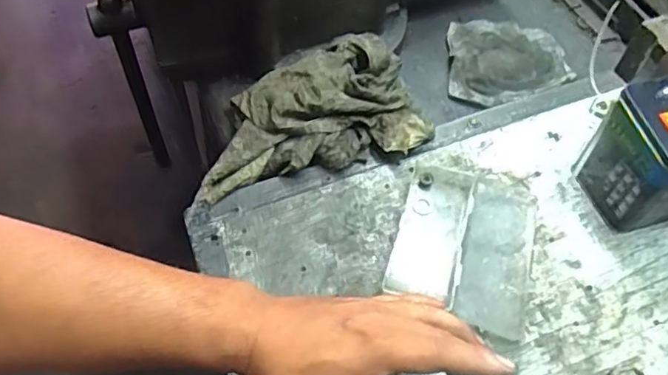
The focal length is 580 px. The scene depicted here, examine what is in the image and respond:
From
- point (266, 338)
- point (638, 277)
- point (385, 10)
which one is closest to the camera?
point (266, 338)

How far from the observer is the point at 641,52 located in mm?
739

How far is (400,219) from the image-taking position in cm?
63.8

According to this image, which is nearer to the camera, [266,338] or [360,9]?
[266,338]

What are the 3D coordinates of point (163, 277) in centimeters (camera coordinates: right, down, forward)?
(-12.0, 6.2, 41.0)

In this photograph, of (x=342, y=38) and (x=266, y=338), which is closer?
(x=266, y=338)

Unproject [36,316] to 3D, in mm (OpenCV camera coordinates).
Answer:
(-187, 80, 367)

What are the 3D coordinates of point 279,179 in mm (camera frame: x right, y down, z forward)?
(-64, -11, 673)

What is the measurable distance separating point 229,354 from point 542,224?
39.2 centimetres

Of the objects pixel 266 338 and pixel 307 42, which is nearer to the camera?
pixel 266 338

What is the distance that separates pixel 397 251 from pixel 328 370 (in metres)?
0.24

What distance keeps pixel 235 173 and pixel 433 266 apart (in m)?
0.24

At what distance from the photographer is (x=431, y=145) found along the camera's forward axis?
703 millimetres

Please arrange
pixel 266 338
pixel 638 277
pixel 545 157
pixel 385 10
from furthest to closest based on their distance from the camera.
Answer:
1. pixel 385 10
2. pixel 545 157
3. pixel 638 277
4. pixel 266 338

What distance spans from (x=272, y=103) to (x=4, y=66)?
1.50 m

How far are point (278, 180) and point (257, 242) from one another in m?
0.09

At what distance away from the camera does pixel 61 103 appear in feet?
5.72

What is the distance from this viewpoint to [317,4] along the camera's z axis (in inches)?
27.98

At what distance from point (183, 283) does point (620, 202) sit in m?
0.45

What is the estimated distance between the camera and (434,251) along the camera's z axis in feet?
2.03

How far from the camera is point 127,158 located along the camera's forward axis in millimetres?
1750

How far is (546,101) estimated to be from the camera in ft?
2.46

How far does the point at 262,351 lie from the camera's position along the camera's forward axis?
1.311ft
